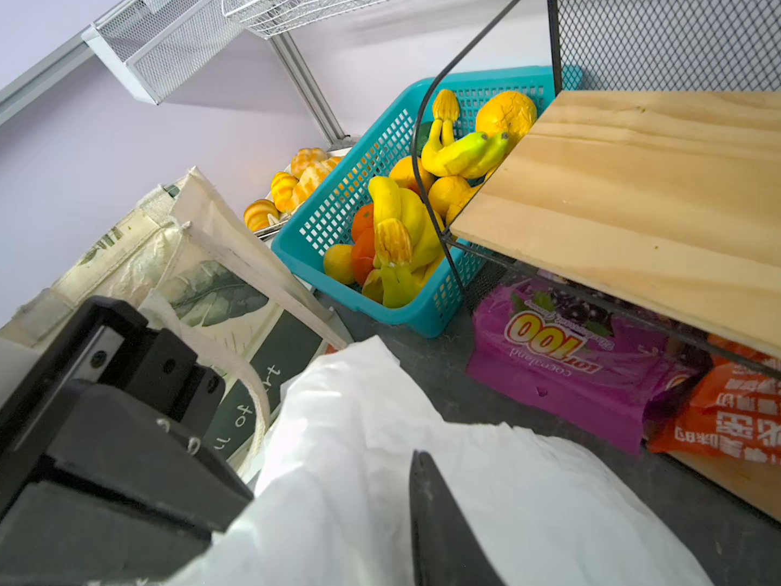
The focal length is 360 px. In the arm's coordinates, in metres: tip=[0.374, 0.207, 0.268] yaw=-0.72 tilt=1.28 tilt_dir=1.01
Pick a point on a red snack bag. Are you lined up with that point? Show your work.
Red snack bag: at (748, 418)
Going straight down, the gripper lands at: (459, 538)
Error right in the image ≈ 0.150 m
Error up in the image ≈ 0.054 m
Image right, in the arm's axes = (cos(yaw), sin(yaw)) = (cos(-0.72), sin(-0.72)) = (0.752, -0.659)
Image up, in the arm's axes = (-sin(yaw), cos(yaw)) = (0.659, 0.752)
Move = error right · image right + error up · image up = 0.150 · (0.752, -0.659) + 0.054 · (0.659, 0.752) = (0.148, -0.058) m
New position = tip + move = (0.374, 0.207) + (0.148, -0.058) = (0.522, 0.149) m
Length of the move = √(0.148² + (-0.058)²) = 0.159 m
Lined up (within 0.02 m)? 0.159 ≥ 0.02, so no
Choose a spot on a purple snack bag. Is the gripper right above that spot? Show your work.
Purple snack bag: at (571, 359)
Going straight down, the gripper lands at: (459, 538)
Error right in the image ≈ 0.077 m
Error up in the image ≈ 0.105 m
Image right, in the arm's axes = (cos(yaw), sin(yaw)) = (cos(-0.72), sin(-0.72)) = (0.752, -0.659)
Image up, in the arm's axes = (-sin(yaw), cos(yaw)) = (0.659, 0.752)
Move = error right · image right + error up · image up = 0.077 · (0.752, -0.659) + 0.105 · (0.659, 0.752) = (0.127, 0.028) m
New position = tip + move = (0.374, 0.207) + (0.127, 0.028) = (0.501, 0.235) m
Length of the move = √(0.127² + 0.028²) = 0.130 m
Lined up (within 0.02 m)? 0.130 ≥ 0.02, so no
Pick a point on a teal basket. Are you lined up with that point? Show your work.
Teal basket: at (315, 228)
Going straight down, the gripper lands at: (459, 538)
Error right in the image ≈ -0.163 m
Error up in the image ≈ 0.371 m
Image right, in the arm's axes = (cos(yaw), sin(yaw)) = (cos(-0.72), sin(-0.72)) = (0.752, -0.659)
Image up, in the arm's axes = (-sin(yaw), cos(yaw)) = (0.659, 0.752)
Move = error right · image right + error up · image up = -0.163 · (0.752, -0.659) + 0.371 · (0.659, 0.752) = (0.122, 0.386) m
New position = tip + move = (0.374, 0.207) + (0.122, 0.386) = (0.496, 0.593) m
Length of the move = √(0.122² + 0.386²) = 0.405 m
Lined up (within 0.02 m)? 0.405 ≥ 0.02, so no
